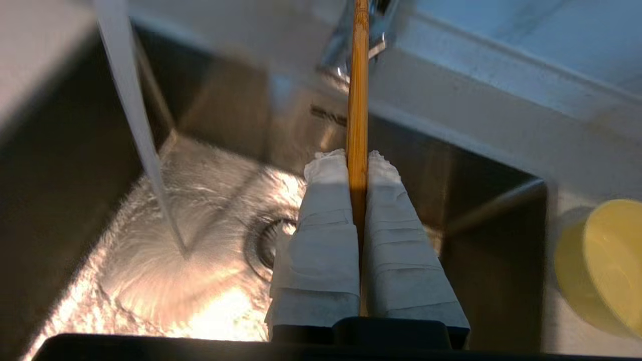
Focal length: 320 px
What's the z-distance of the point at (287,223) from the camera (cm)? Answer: 50.1
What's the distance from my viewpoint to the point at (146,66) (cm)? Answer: 40.7
